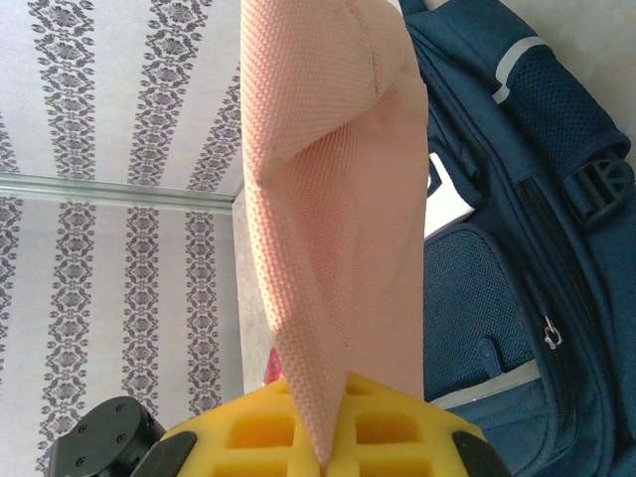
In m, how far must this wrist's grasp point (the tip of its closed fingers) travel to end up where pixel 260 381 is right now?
0.71

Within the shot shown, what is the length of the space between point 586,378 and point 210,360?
0.81 m

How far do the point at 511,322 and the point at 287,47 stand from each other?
218 mm

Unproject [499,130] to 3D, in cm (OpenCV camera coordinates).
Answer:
(11.9, -7.4, 25.6)

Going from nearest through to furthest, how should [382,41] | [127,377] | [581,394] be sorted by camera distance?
1. [382,41]
2. [581,394]
3. [127,377]

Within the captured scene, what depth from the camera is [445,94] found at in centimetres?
28.8

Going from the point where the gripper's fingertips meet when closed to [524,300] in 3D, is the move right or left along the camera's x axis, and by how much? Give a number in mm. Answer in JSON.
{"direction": "right", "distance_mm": 120}

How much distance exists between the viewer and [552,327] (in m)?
0.22

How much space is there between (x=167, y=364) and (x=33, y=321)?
27.2 cm

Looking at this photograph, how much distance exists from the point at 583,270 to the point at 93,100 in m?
0.72

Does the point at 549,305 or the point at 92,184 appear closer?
the point at 549,305

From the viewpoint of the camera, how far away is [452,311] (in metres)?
0.26

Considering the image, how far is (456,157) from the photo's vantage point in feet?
0.90

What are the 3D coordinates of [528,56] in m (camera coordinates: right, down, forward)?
(0.132, -0.118, 0.244)

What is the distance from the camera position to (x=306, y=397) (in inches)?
2.46

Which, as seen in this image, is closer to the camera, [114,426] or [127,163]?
[114,426]

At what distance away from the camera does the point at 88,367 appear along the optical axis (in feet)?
2.56

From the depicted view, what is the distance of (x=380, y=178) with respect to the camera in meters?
0.11

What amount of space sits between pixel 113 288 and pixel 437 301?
0.79m

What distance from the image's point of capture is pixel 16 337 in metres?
0.74

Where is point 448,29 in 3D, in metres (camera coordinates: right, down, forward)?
(0.098, -0.160, 0.291)

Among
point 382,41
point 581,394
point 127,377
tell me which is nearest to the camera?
point 382,41

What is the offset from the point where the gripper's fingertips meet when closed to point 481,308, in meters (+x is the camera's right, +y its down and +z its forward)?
(0.102, 0.006, 0.152)

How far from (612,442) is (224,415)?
23.7 cm

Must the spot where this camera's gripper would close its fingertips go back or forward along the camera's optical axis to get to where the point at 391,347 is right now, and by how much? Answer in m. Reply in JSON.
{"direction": "forward", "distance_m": 0.026}

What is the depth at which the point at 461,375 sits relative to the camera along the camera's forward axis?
0.25m

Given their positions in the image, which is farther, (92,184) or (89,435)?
(92,184)
